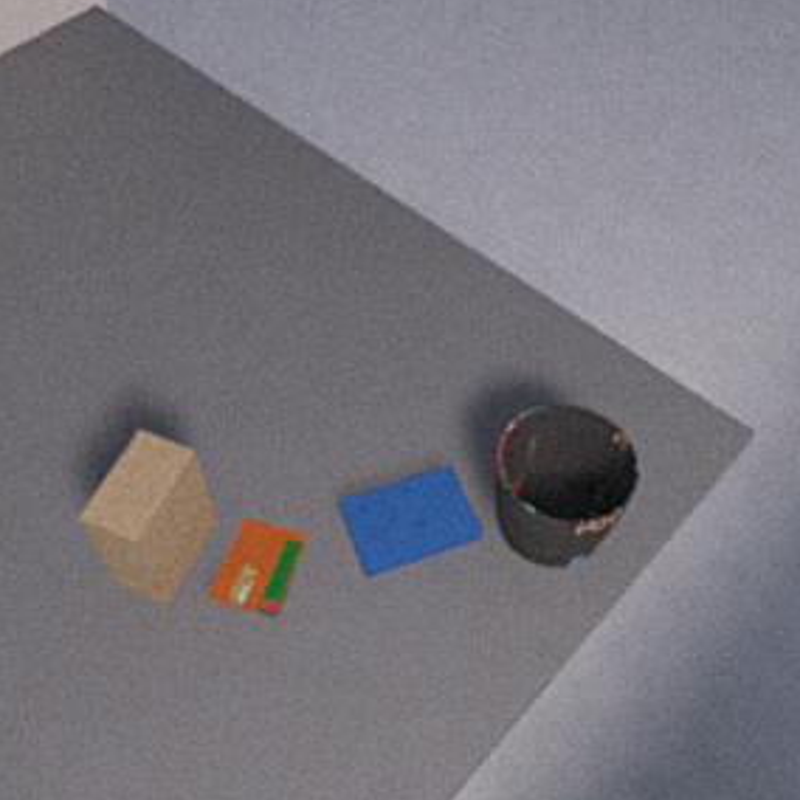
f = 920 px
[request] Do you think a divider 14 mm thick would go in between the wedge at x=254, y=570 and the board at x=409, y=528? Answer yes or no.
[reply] yes
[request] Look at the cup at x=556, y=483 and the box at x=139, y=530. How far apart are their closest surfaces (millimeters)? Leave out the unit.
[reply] 208
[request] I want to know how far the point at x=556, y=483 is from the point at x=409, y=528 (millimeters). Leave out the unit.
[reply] 126
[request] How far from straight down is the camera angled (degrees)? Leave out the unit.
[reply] 35
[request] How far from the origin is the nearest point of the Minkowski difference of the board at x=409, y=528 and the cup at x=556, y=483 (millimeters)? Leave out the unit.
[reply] 13
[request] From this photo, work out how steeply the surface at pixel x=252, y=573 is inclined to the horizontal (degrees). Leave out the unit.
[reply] 9
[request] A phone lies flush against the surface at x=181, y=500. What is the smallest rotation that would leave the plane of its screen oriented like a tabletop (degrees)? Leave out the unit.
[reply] 89
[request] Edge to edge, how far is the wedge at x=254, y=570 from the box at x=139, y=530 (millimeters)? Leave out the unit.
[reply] 19
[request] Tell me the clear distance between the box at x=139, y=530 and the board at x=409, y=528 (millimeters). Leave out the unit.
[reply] 94
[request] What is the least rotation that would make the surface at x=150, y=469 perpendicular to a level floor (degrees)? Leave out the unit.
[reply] 90
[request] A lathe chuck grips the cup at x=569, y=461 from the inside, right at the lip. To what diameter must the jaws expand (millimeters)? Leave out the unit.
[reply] 95
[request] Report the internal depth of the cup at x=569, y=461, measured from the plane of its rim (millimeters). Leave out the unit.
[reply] 83
